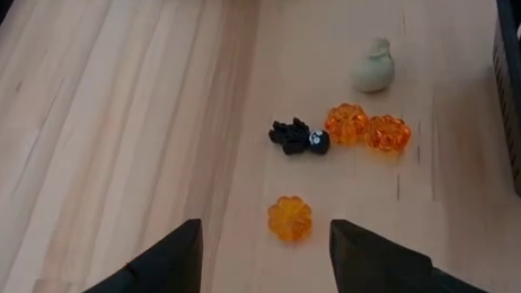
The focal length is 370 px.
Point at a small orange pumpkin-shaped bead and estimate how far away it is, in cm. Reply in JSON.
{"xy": [290, 218], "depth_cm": 18.5}
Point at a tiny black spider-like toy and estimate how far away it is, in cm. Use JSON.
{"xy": [299, 139], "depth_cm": 20.6}
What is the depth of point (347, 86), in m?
0.222
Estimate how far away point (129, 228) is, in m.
0.222
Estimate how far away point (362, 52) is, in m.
0.229
